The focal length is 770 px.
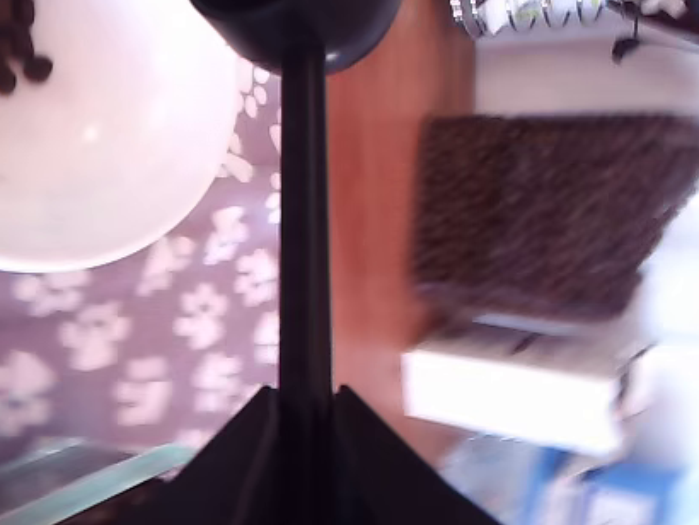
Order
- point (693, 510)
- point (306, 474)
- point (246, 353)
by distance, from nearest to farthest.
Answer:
1. point (306, 474)
2. point (246, 353)
3. point (693, 510)

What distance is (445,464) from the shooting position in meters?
0.654

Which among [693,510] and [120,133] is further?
[693,510]

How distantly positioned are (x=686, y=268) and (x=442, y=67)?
0.774 ft

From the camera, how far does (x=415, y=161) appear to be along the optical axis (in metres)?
0.570

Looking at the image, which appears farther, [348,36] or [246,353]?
[246,353]

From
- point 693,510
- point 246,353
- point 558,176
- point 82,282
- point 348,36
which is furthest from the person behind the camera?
point 693,510

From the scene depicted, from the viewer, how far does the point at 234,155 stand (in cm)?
38.6

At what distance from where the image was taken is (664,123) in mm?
500

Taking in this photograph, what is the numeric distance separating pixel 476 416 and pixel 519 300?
0.307 feet

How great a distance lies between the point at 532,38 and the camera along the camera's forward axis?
622 mm

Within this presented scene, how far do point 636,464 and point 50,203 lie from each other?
0.520m

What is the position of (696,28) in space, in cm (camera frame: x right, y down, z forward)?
(20.8, -14.1, 48.0)

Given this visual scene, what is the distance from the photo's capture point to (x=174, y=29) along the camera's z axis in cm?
24.1

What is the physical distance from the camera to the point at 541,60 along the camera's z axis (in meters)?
0.626

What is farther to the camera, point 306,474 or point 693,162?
point 693,162

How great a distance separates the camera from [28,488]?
26.0 cm

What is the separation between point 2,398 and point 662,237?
1.605 feet

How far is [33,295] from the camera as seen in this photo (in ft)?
0.940

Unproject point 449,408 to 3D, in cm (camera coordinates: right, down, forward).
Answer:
(7.3, 10.7, 57.7)

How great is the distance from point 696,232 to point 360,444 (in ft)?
1.793

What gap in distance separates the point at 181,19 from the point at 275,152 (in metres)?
0.173

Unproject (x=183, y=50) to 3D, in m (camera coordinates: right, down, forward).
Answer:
(-0.053, -0.068, 0.242)
